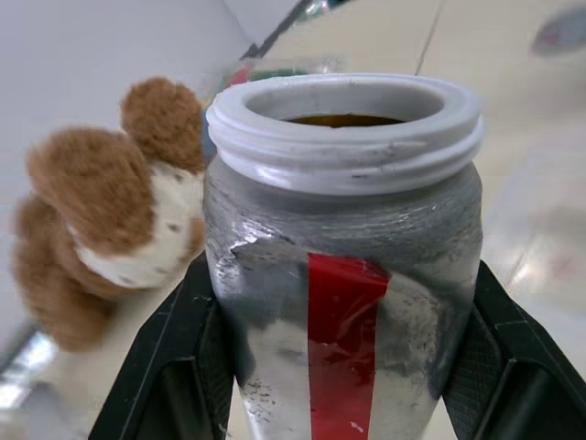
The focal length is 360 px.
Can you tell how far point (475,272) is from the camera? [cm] 6.4 centimetres
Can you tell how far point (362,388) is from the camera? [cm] 6.5 centimetres
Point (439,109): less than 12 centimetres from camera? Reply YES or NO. YES
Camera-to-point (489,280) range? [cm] 7.1 centimetres
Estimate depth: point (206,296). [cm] 6.8 centimetres
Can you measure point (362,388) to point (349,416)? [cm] 0.9 centimetres
